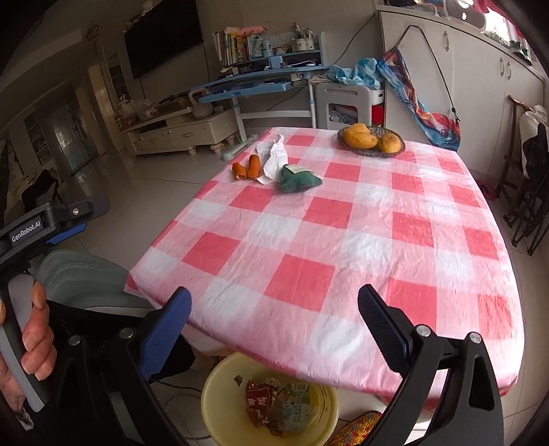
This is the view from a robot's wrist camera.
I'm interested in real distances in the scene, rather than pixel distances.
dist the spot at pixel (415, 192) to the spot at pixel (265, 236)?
9.2 inches.

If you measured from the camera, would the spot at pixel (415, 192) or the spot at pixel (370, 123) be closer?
The spot at pixel (415, 192).

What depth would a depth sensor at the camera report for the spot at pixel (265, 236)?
9.7 inches.

